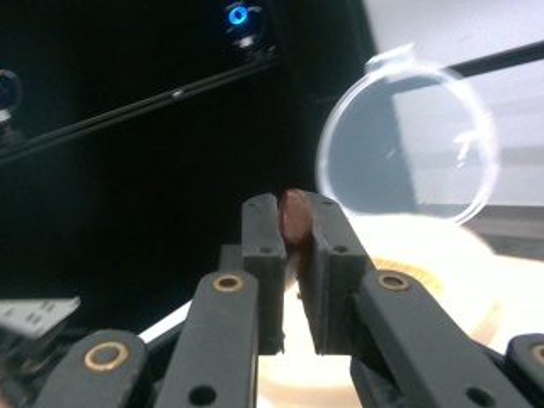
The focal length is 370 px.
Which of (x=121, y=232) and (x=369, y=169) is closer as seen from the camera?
(x=369, y=169)

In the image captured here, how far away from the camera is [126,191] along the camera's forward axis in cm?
113.8

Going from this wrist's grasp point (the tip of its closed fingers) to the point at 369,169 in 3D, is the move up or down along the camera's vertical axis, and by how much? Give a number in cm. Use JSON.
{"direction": "up", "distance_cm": 3.9}

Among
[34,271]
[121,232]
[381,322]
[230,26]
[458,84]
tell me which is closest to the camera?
[381,322]

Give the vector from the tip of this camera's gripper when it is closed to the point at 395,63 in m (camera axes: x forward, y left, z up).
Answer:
(0.180, -0.093, 0.118)

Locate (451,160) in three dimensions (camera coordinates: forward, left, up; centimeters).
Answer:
(26.2, -12.4, 3.0)

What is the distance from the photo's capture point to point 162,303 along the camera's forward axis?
1.23m

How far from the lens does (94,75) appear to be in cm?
106.5

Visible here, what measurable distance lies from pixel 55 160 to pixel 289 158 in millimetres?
836

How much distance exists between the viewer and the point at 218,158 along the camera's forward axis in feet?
4.30

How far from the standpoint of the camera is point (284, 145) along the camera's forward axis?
4.830 feet

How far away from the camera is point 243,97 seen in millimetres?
1357

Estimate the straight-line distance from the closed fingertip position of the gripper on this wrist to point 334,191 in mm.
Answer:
252

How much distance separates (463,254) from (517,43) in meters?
1.53

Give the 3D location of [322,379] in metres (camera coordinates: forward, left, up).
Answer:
(0.195, -0.026, -0.093)

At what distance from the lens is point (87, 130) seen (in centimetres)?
105.8

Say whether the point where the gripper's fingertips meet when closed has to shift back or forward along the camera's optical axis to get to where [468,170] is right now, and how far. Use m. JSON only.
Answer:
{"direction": "forward", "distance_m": 0.139}

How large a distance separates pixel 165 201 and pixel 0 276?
50.5cm

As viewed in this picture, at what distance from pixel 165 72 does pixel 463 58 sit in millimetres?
1182

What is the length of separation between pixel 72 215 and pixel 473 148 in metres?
1.08

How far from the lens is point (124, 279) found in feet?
3.80

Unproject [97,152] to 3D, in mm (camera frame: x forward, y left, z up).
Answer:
(1078, 523, 156)

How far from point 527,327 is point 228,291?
15.80 inches

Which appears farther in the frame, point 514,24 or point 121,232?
point 514,24

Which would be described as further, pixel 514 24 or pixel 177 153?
pixel 514 24

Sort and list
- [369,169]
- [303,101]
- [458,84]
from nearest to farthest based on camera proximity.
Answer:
[458,84]
[369,169]
[303,101]

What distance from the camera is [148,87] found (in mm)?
1161
